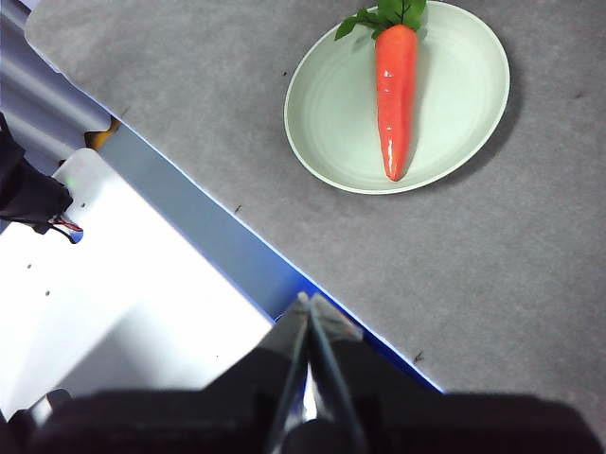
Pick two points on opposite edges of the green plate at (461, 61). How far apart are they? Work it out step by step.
Real size ≈ 19.8 cm
Edges: (287, 131), (508, 71)
Size in the image = √((508 − 287)² + (131 − 71)²) = 229 px
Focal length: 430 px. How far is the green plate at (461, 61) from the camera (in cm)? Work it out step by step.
Distance from the camera = focal length × real size ÷ size in the image = 430 × 19.8 ÷ 229 = 37.2 cm
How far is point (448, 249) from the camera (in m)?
0.344
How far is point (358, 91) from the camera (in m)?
0.420
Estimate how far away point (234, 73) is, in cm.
48.3
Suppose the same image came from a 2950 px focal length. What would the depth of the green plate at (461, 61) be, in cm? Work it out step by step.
Distance from the camera = focal length × real size ÷ size in the image = 2950 × 19.8 ÷ 229 = 255.1 cm
